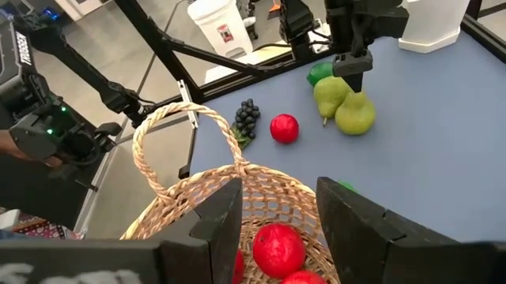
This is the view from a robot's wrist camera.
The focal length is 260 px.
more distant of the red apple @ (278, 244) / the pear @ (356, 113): The pear.
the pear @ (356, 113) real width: 72 mm.
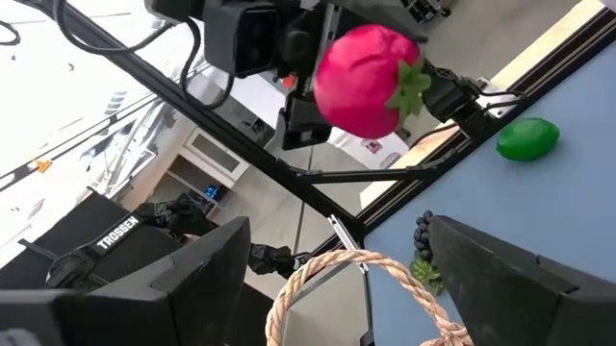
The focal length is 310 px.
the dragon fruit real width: 66 mm.
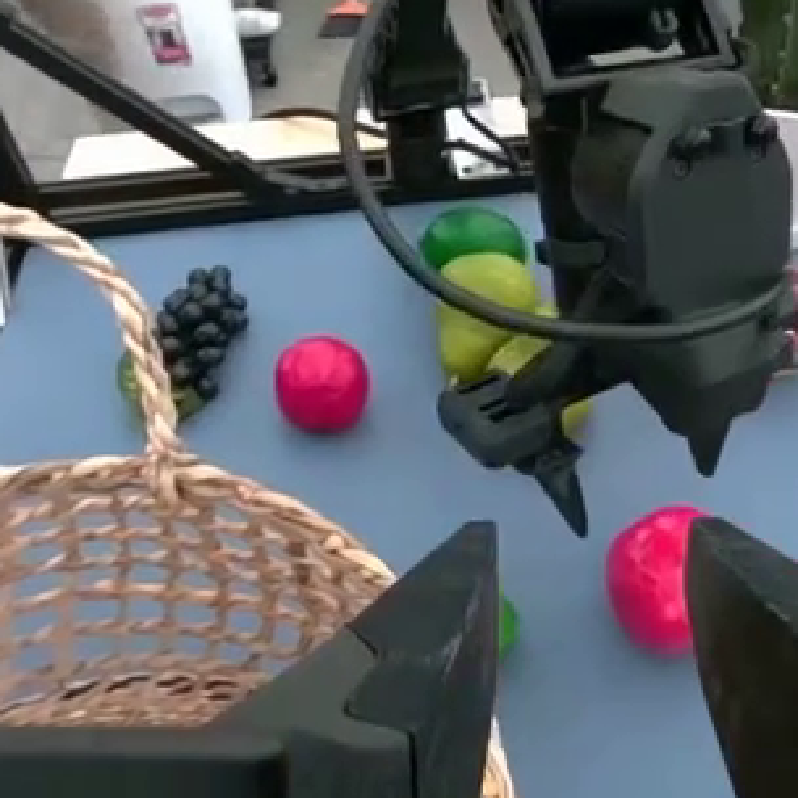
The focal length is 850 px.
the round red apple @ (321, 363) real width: 62 mm.
